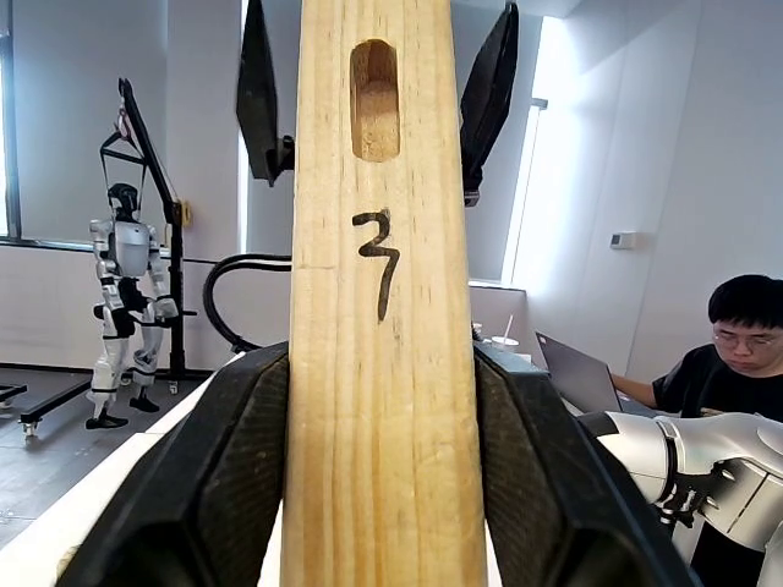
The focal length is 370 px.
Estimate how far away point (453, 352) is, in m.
0.08
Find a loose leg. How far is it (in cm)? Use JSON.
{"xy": [381, 368], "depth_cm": 7.7}
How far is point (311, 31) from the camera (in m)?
0.10
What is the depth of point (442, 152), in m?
0.09
